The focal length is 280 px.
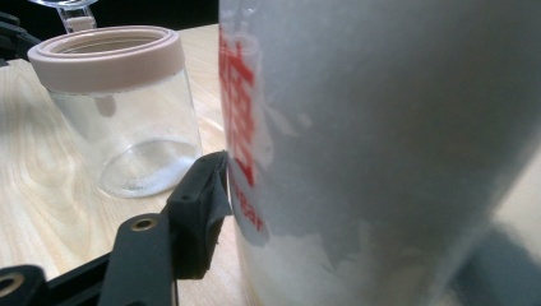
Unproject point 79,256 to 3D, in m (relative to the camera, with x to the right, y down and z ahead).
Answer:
(-0.104, 0.057, 0.150)

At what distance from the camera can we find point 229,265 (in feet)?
0.47

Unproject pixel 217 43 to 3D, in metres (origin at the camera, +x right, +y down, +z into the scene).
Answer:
(-0.095, -0.198, 0.502)

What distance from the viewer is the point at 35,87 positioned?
35.9 centimetres

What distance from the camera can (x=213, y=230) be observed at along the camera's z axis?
0.08m

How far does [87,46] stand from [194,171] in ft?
0.49

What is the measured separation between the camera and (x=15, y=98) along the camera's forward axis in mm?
330

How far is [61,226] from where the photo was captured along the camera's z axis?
168mm

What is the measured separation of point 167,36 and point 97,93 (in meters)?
0.05

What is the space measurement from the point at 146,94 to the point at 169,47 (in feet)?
0.10

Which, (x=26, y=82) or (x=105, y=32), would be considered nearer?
(x=105, y=32)

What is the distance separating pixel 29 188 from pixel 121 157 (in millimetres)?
93

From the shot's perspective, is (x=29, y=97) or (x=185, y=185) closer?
(x=185, y=185)

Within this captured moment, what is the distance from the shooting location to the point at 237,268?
0.14m

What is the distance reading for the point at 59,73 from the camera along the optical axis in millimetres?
134

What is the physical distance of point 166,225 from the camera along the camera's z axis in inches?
2.64

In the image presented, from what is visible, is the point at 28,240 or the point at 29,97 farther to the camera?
the point at 29,97
